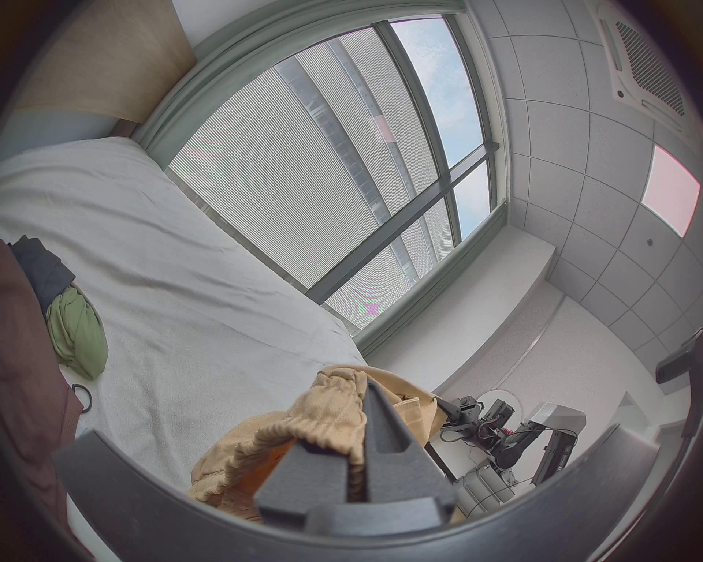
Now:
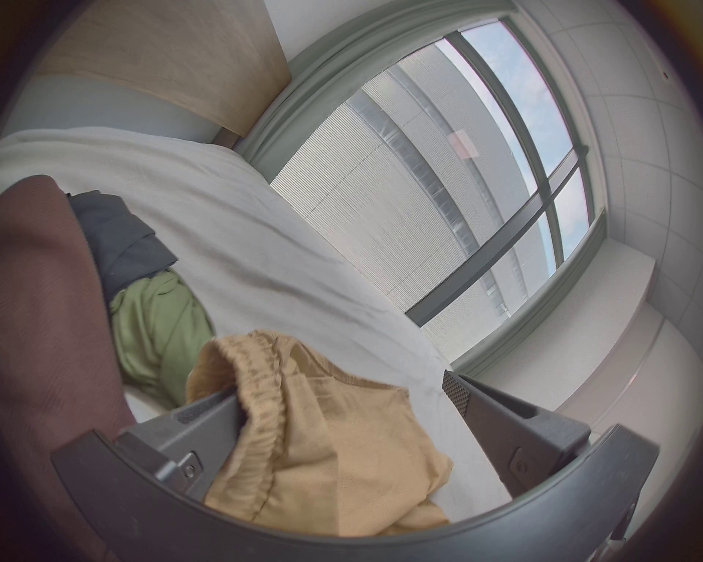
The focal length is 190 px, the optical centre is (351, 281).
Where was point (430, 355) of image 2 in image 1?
[324, 330]
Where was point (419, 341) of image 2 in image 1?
[313, 318]
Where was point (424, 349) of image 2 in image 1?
[318, 325]
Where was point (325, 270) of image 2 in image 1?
[206, 260]
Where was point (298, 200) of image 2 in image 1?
[193, 185]
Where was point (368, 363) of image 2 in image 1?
[237, 341]
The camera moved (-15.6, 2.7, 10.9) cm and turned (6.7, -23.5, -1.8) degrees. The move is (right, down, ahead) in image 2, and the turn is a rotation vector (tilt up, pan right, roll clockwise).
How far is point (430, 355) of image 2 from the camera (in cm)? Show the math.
Same point in image 1: (324, 330)
Lens distortion: too large to triangulate
Depth ~ 99.5 cm
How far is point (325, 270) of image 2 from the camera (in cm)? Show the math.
Same point in image 1: (206, 260)
Lens distortion: too large to triangulate
Depth ~ 62.8 cm
